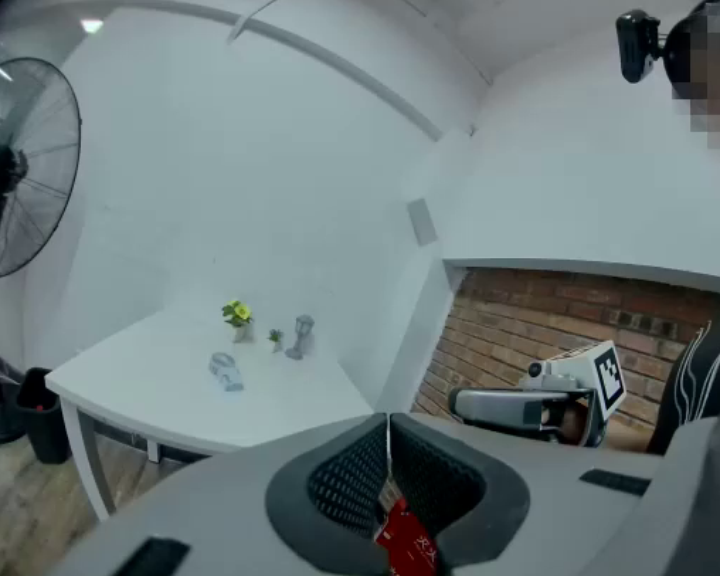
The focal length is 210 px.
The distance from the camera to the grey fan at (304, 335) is 84.3 cm.
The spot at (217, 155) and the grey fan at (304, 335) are 80.5 cm apart.
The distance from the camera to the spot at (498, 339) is 70.4 cm.
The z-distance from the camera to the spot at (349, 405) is 62.1 cm.
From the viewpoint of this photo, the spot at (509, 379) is 60.1 cm away.
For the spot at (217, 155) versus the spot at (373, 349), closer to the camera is the spot at (217, 155).
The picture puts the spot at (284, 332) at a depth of 87.9 cm.
